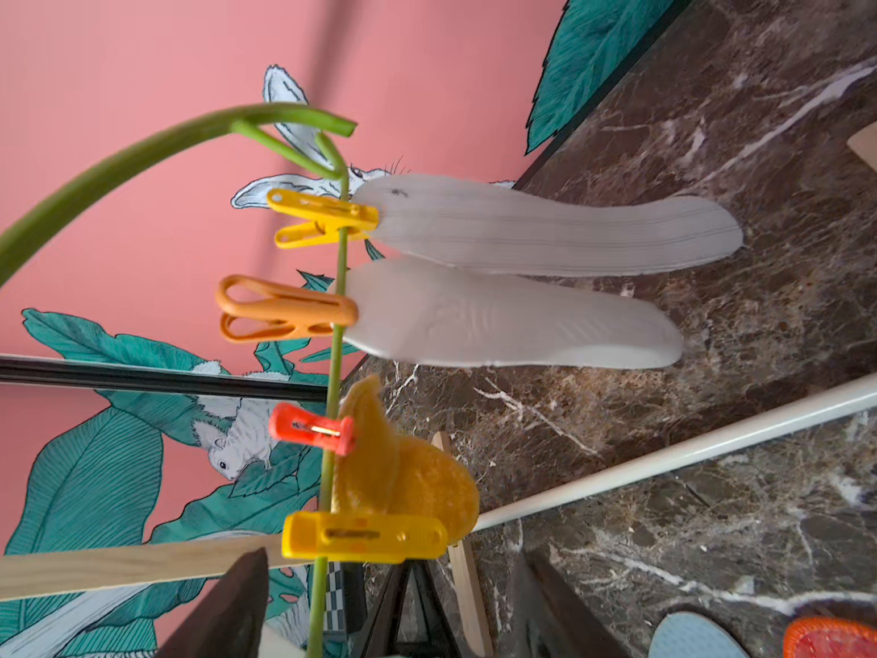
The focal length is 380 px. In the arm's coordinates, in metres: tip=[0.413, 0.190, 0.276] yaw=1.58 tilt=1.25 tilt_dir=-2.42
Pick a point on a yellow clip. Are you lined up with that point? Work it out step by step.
Yellow clip: pixel (385, 538)
Where the gripper would land, going straight down: (818, 533)
Offset right in the picture ≈ -0.024 m
Offset up in the picture ≈ 0.004 m
Picture right, in the arm's axes = (cos(yaw), sin(yaw)) = (cos(1.58), sin(1.58)) = (-0.009, 1.000)
Picture up, in the arm's axes = (-sin(yaw), cos(yaw)) = (-1.000, -0.009)
Move = offset right × picture right + offset up × picture up = -0.024 × (-0.009, 1.000) + 0.004 × (-1.000, -0.009) = (-0.004, -0.024) m
Target = tip + move = (0.413, 0.190) + (-0.004, -0.024) = (0.409, 0.166) m
Length of the move = √((-0.004)² + (-0.024)²) = 0.024 m
Lined up (within 0.02 m)? 0.024 ≥ 0.02, so no
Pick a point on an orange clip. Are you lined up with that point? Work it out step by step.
Orange clip: pixel (294, 323)
Where the gripper would land, going straight down: (818, 533)
Offset right in the picture ≈ -0.042 m
Offset up in the picture ≈ 0.074 m
Picture right, in the arm's axes = (cos(yaw), sin(yaw)) = (cos(1.58), sin(1.58)) = (-0.009, 1.000)
Picture up, in the arm's axes = (-sin(yaw), cos(yaw)) = (-1.000, -0.009)
Move = offset right × picture right + offset up × picture up = -0.042 × (-0.009, 1.000) + 0.074 × (-1.000, -0.009) = (-0.074, -0.043) m
Target = tip + move = (0.413, 0.190) + (-0.074, -0.043) = (0.339, 0.147) m
Length of the move = √((-0.074)² + (-0.043)²) = 0.086 m
Lined up (within 0.02 m)? 0.086 ≥ 0.02, so no
